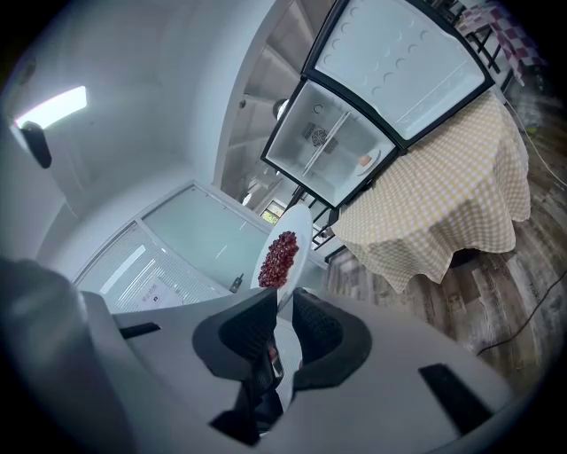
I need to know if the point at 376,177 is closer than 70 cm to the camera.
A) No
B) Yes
B
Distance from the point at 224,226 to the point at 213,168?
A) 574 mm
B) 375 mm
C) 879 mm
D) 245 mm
C
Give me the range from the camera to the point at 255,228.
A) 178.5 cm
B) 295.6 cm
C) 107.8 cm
A
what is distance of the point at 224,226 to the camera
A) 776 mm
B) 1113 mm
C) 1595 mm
C
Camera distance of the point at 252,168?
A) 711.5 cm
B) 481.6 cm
B
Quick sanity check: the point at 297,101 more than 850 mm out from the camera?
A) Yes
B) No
B
